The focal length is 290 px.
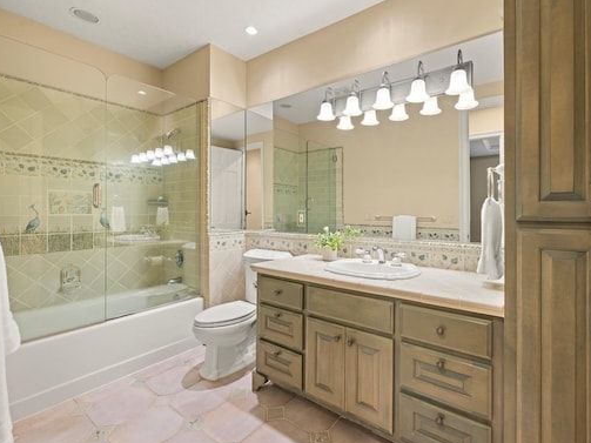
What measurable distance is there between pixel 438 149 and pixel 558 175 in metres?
0.99

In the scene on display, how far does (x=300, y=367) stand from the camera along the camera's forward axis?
5.75 ft

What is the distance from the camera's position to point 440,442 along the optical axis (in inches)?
49.5

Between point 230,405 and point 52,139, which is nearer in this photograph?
point 230,405

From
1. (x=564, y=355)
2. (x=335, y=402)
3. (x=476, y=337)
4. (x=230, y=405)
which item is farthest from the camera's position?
(x=230, y=405)

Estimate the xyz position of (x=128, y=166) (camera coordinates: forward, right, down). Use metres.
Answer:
(2.90, -1.52, -0.52)

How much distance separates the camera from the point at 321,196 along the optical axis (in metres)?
2.48

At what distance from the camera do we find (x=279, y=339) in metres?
1.86

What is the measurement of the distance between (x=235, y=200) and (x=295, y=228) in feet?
2.42

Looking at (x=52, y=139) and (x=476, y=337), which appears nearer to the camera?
(x=476, y=337)

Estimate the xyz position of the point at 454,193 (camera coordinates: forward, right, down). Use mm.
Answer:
(1742, 1005, -179)

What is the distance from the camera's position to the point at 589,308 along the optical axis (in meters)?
0.83

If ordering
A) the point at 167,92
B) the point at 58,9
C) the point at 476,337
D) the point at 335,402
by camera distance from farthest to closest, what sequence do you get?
the point at 167,92
the point at 58,9
the point at 335,402
the point at 476,337

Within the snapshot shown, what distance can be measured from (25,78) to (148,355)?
92.0 inches

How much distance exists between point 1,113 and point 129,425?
94.1 inches

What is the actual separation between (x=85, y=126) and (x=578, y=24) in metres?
3.28

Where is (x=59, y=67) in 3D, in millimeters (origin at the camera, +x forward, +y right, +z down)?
(2608, -1916, -1275)

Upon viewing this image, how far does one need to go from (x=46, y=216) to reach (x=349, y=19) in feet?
9.42

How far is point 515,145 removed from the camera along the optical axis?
0.96 meters

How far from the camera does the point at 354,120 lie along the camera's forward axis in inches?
87.4

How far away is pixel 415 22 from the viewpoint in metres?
1.85

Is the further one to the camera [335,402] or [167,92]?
[167,92]

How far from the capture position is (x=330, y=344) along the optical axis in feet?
5.26
